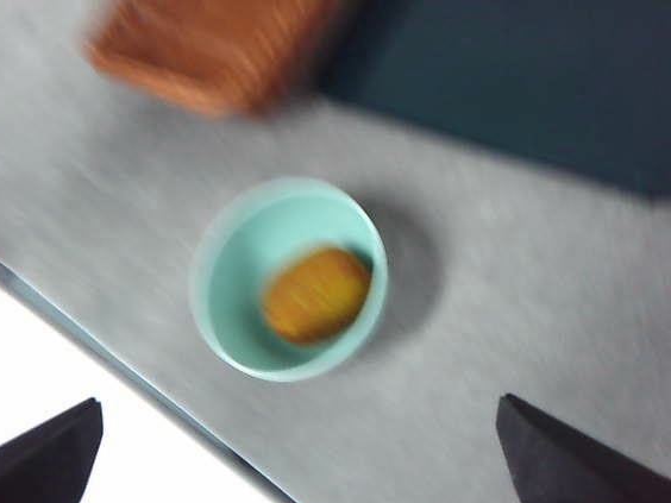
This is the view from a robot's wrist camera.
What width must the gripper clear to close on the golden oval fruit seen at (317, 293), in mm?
My estimate is 67 millimetres.
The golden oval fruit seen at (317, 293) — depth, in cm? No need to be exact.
31 centimetres or so.
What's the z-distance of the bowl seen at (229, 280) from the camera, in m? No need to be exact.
0.35 metres or so.
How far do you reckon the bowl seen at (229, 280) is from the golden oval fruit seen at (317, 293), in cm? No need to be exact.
7 centimetres or so.
